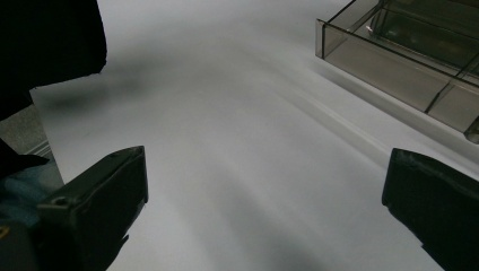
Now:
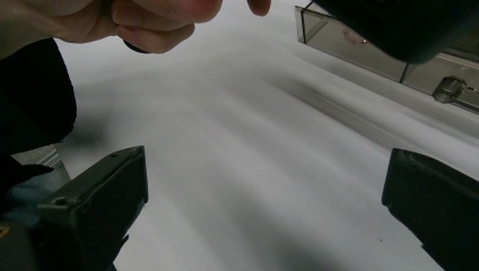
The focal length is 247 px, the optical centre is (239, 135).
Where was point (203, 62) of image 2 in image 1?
[211, 66]
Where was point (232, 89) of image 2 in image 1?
[239, 99]
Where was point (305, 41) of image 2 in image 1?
[323, 56]
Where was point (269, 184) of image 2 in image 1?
[272, 210]
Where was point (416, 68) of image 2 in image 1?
[446, 101]
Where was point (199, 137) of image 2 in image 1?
[201, 149]
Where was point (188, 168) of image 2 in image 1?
[186, 183]
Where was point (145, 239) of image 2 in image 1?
[135, 258]
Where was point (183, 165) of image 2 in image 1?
[182, 178]
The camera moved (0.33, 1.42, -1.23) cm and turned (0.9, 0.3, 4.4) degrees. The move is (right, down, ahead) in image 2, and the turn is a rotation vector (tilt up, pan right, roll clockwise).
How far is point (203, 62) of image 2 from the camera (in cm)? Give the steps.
Same point in image 1: (211, 66)
Lens distortion: small
With the camera's turn undone = (211, 66) rotated by (-0.9, -0.3, -4.4) degrees = (205, 73)
Disparity in y = 73 - 62 = 11 px
Pixels from centre = 73 - 135 = -62 px
Depth = (focal length * move down - pixels from centre * move ahead) / disparity = (247 * 1.42 - (-62) * (-1.23)) / 11 = (350.74 - 76.26) / 11 = 274.48 / 11 = 25.0 cm
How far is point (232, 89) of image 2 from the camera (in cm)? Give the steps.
Same point in image 1: (239, 99)
Lens distortion: small
With the camera's turn undone = (239, 99) rotated by (-0.9, -0.3, -4.4) degrees = (235, 103)
Disparity in y = 103 - 89 = 14 px
Pixels from centre = 103 - 135 = -32 px
Depth = (focal length * move down - pixels from centre * move ahead) / disparity = (247 * 1.42 - (-32) * (-1.23)) / 14 = (350.74 - 39.36) / 14 = 311.38 / 14 = 22.2 cm
